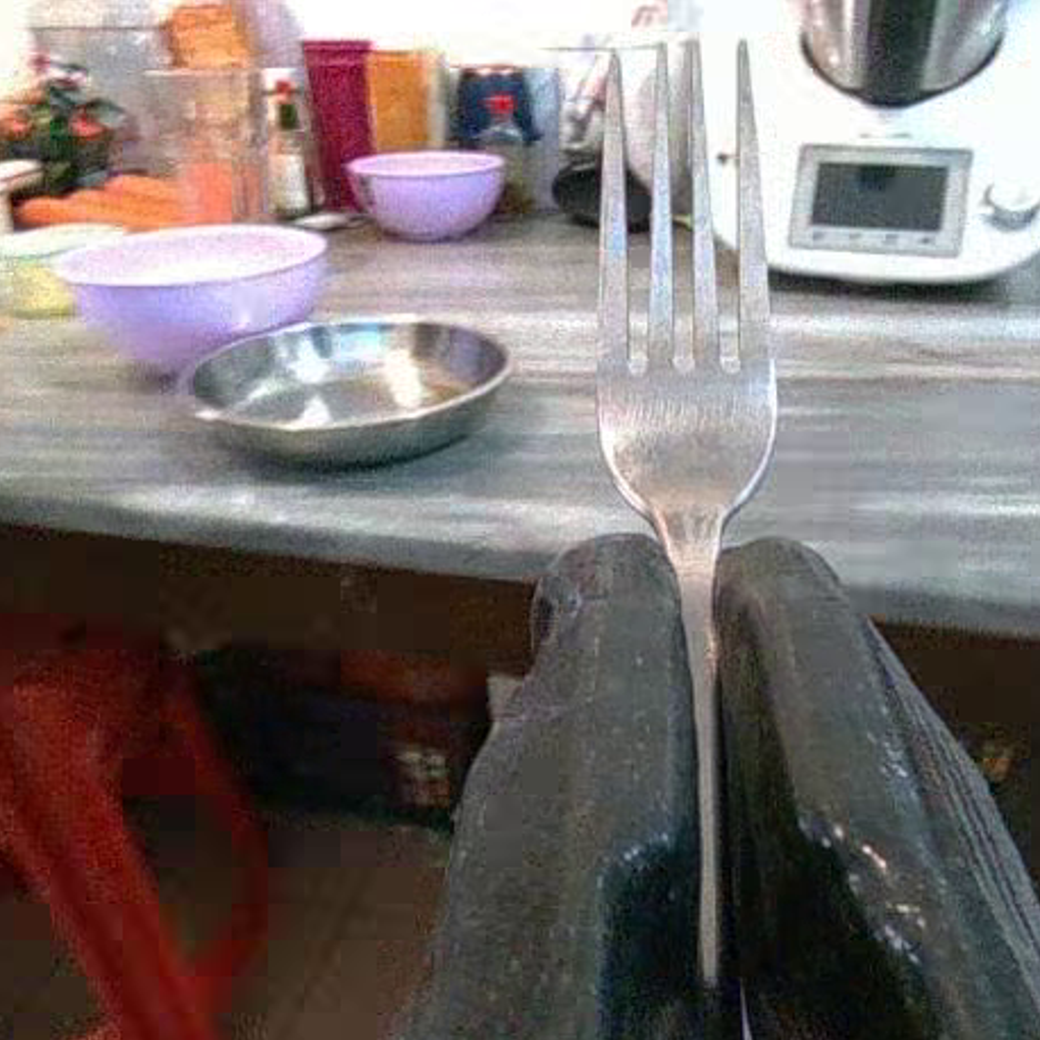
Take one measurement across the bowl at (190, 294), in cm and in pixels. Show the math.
Actual size ~ 12.4 cm
Opposite edges: (88, 321), (323, 260)
Apparent size = sqrt((323 - 88)**2 + (321 - 260)**2) = 243 px
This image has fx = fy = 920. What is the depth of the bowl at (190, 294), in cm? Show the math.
Distance from the camera = focal length * actual size / apparent size = 920 * 12.4 / 243 = 46.9 cm
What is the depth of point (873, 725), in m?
0.065
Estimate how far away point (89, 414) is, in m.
0.467
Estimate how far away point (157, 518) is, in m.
0.385
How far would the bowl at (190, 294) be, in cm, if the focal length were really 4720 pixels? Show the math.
Distance from the camera = focal length * actual size / apparent size = 4720 * 12.4 / 243 = 240.9 cm
